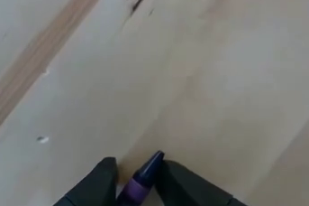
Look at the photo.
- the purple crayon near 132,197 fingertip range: 2 centimeters
